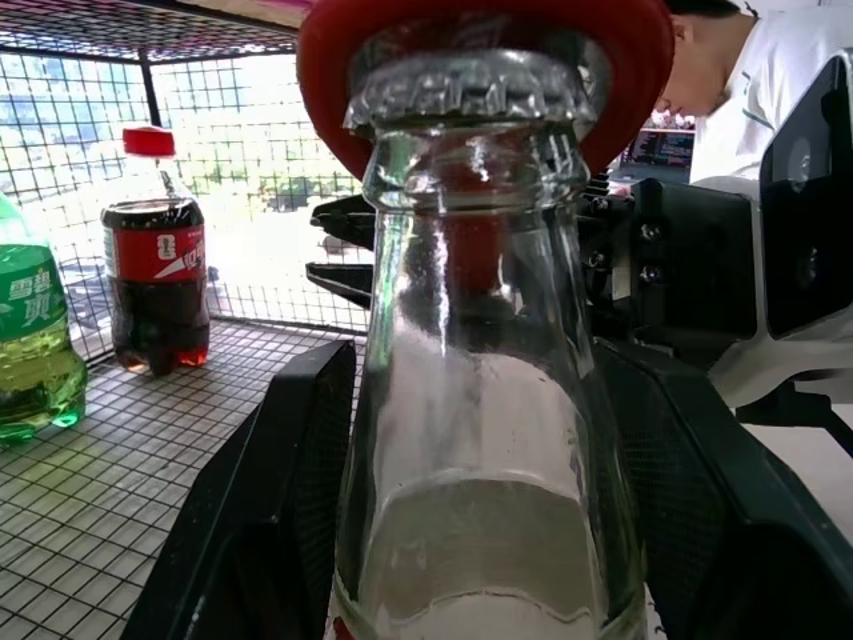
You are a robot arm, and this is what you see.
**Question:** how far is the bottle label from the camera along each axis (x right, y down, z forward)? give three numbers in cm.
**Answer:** (-16.7, -4.2, 33.9)

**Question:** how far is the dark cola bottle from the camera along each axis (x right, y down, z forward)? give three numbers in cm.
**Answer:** (-17.3, -6.2, 33.2)

